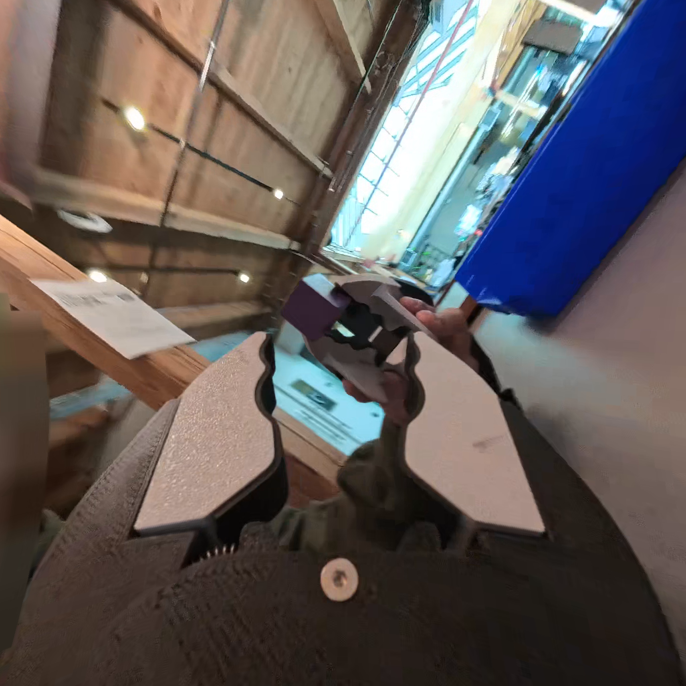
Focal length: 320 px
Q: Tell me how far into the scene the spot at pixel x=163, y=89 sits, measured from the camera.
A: approximately 2.61 meters
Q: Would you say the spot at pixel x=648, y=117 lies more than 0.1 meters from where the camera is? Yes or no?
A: yes
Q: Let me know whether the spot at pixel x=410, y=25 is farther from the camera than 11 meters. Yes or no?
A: no
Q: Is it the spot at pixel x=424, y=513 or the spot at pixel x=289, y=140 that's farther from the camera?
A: the spot at pixel x=289, y=140
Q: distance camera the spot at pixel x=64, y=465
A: approximately 3.64 meters
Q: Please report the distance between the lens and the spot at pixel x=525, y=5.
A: approximately 4.74 meters
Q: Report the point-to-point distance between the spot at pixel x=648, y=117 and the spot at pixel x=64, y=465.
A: approximately 5.10 meters
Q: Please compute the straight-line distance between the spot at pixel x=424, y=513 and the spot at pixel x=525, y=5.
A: approximately 7.12 meters
